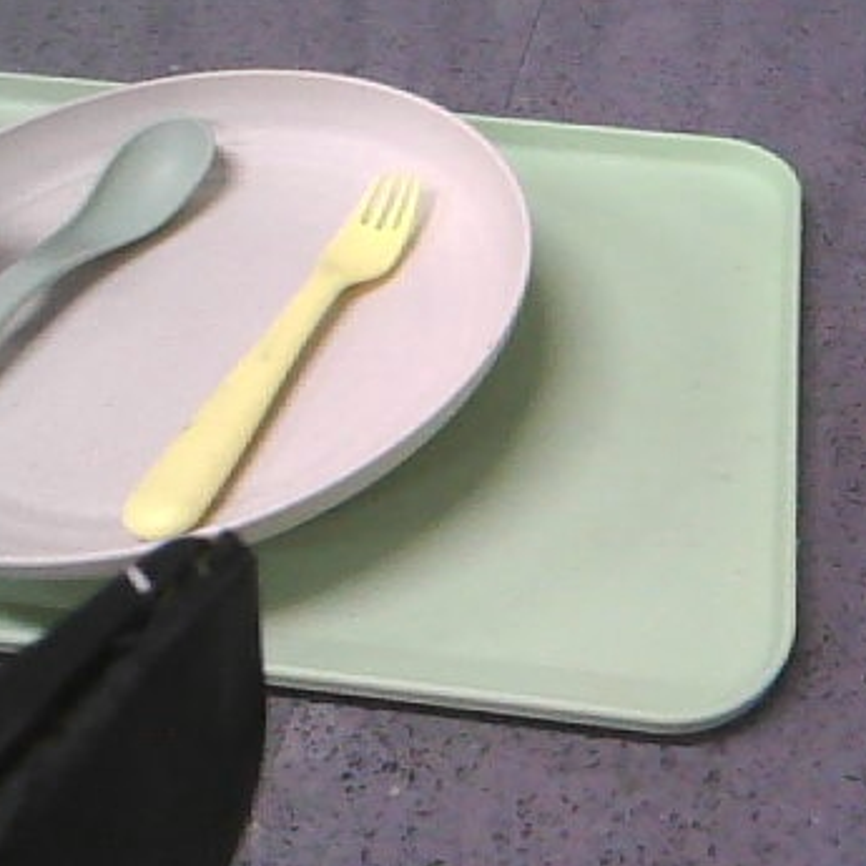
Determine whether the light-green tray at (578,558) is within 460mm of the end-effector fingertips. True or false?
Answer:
true
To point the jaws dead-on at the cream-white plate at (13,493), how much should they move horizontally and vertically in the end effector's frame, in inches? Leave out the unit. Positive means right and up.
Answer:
-7.2, -4.7
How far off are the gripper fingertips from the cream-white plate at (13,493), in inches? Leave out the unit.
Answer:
12.3
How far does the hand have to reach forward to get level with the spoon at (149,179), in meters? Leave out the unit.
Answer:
0.350
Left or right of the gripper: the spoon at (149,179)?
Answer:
left
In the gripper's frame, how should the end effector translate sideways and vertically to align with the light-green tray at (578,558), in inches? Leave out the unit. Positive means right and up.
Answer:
-0.6, -5.1
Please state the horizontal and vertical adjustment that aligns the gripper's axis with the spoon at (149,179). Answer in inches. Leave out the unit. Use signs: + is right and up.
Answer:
-7.1, -2.3
